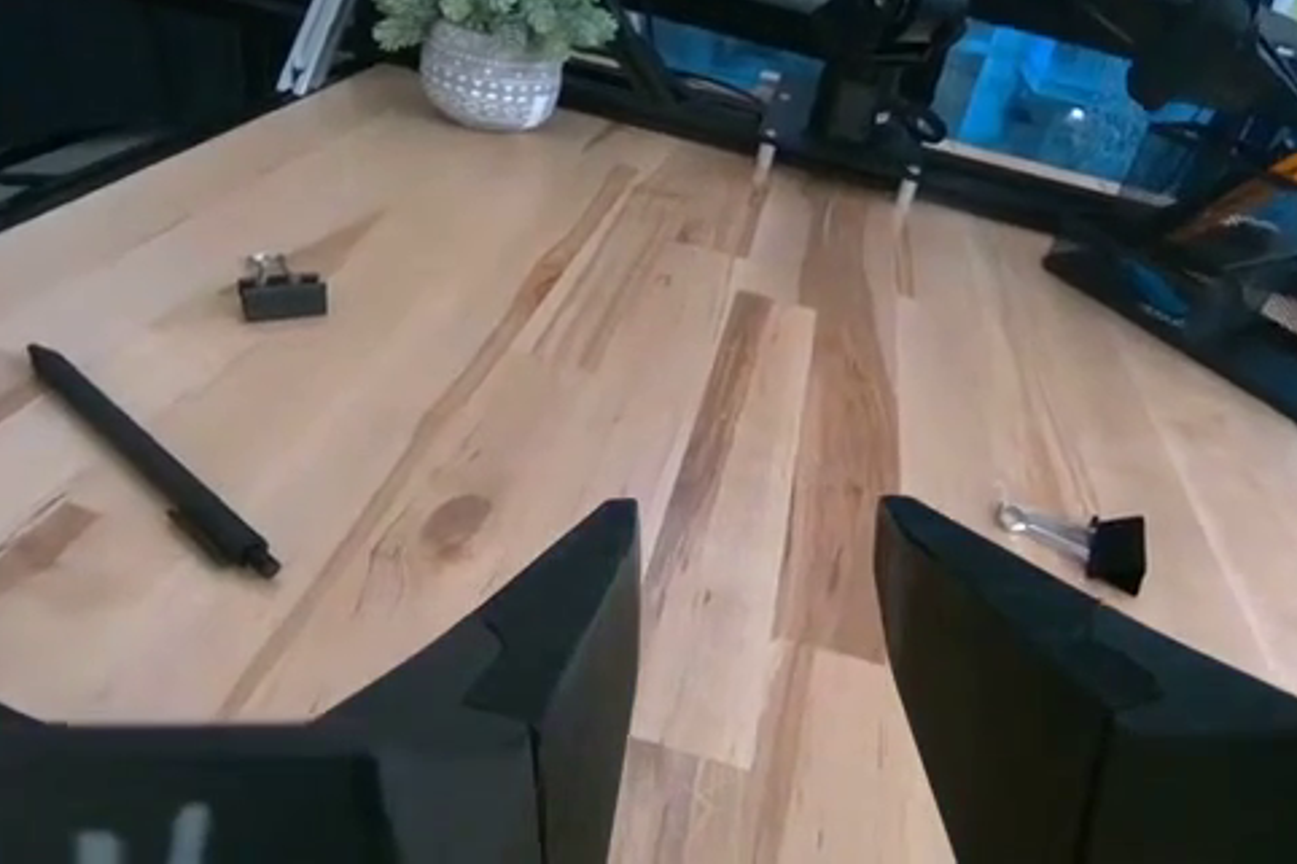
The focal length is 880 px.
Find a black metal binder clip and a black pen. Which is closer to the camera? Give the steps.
Black metal binder clip: pixel (283, 294), depth ≈ 36.2 cm
Black pen: pixel (200, 512), depth ≈ 26.4 cm
Comparison: 26.4 < 36.2
Answer: black pen
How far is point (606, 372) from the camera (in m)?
0.380
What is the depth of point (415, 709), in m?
0.058
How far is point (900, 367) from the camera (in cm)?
43.6
